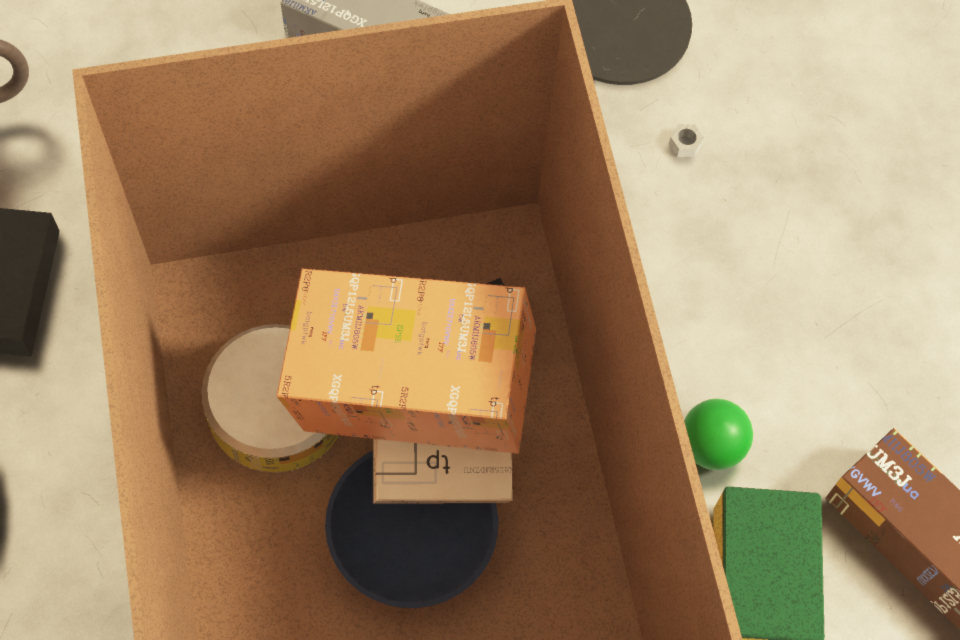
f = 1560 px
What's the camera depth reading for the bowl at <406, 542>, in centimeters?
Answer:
91.7
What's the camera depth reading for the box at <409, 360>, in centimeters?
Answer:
81.3
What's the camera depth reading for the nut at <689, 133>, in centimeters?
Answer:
104.0
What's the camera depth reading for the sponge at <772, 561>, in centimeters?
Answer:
88.6
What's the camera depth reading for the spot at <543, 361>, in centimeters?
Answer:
97.1
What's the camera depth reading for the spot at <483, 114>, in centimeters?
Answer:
90.3
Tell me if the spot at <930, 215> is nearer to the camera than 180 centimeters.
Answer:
yes
